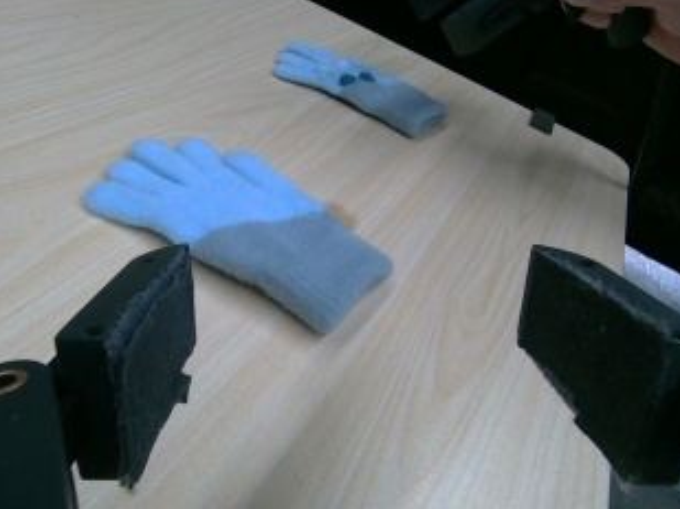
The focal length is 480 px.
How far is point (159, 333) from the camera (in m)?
0.081
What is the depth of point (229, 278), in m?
0.200
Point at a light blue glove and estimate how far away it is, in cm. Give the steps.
Position in the image: (370, 89)
Edge pixels: (282, 52), (438, 122)
Size in the image = √((438 - 282)² + (122 - 52)²) = 171 px
Physical size ≈ 13.3 cm
Distance from the camera = focal length × physical size / size in the image = 480 × 13.3 / 171 = 37.3 cm
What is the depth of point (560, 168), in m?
0.373
